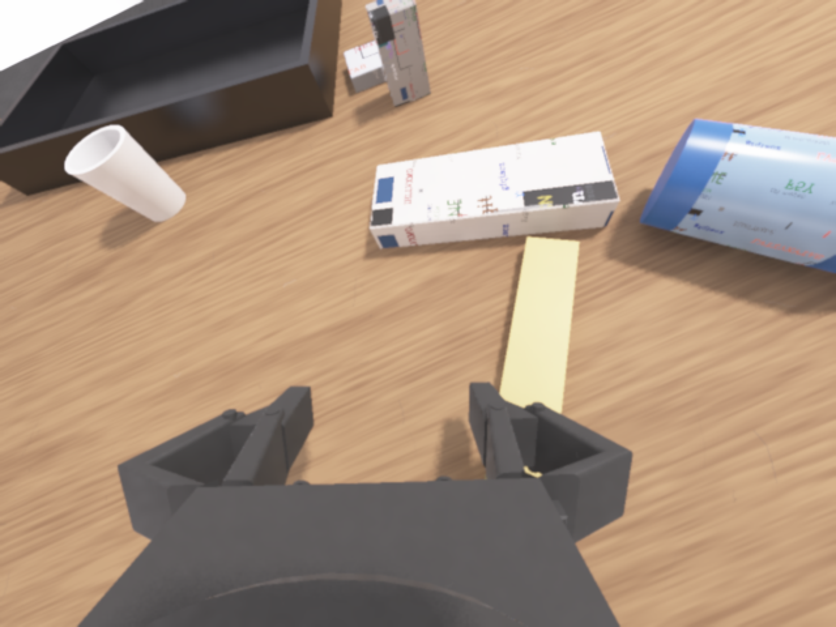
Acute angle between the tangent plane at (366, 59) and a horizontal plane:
0 degrees
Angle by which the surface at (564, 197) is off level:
1 degree
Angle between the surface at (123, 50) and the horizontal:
90 degrees
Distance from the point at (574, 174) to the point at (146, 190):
324 mm
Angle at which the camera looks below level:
63 degrees
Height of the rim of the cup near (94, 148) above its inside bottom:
58 mm
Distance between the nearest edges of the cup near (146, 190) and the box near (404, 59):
204 mm
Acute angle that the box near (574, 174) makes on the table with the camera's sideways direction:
2 degrees
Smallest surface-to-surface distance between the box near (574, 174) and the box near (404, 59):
97 mm
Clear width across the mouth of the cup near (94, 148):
45 mm
